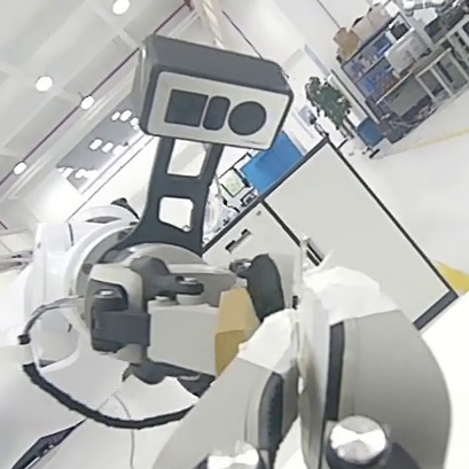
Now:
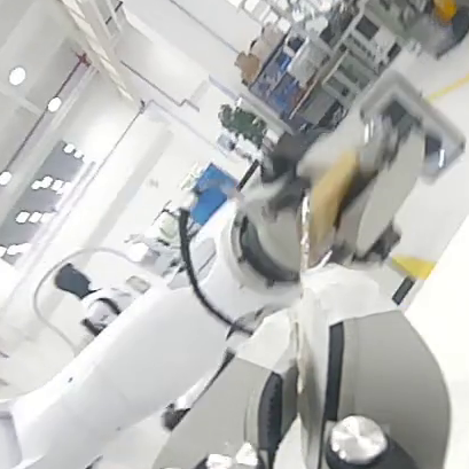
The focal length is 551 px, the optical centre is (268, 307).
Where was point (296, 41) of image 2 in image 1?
[400, 28]
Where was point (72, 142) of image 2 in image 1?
hidden
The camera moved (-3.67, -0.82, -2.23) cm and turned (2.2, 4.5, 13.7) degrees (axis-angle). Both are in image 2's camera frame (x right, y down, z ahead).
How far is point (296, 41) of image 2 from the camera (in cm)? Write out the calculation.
In image 1: (400, 28)
Lens distortion: small
Corrected for the turn = (400, 28) rotated by (-2.2, -4.5, -13.7) degrees = (289, 39)
Shift in x = 289 − 296 = -7 px, too small to triangulate
Estimated depth ≈ 527.1 cm
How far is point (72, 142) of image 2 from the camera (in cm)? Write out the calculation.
In image 1: hidden, so can't triangulate
Estimated depth ≈ 588.8 cm
